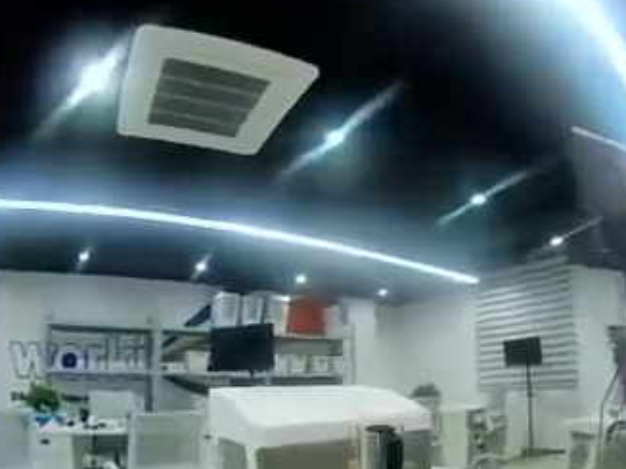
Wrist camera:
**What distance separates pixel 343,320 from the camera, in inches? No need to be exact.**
237

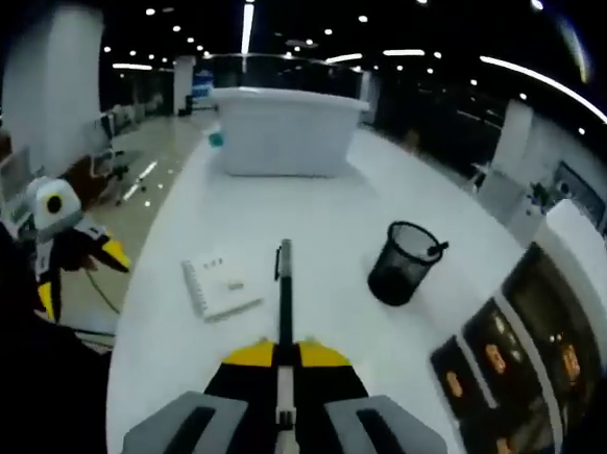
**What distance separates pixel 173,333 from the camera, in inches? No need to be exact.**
8

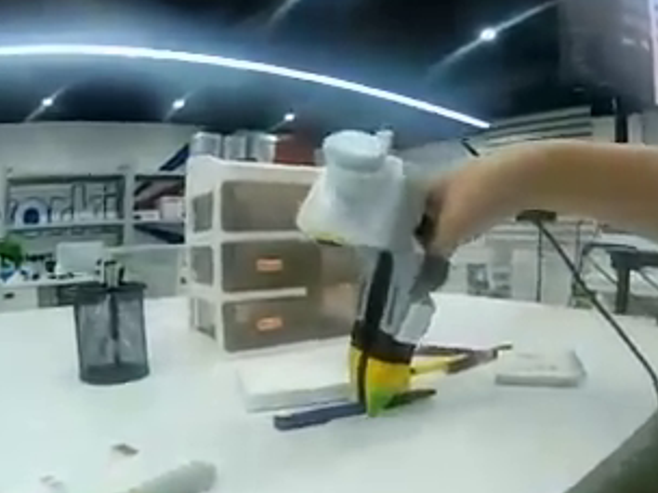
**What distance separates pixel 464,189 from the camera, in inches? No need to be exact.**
12

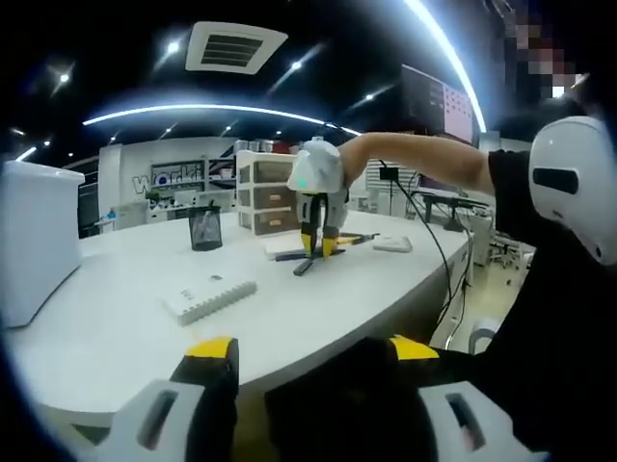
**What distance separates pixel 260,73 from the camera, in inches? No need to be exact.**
88

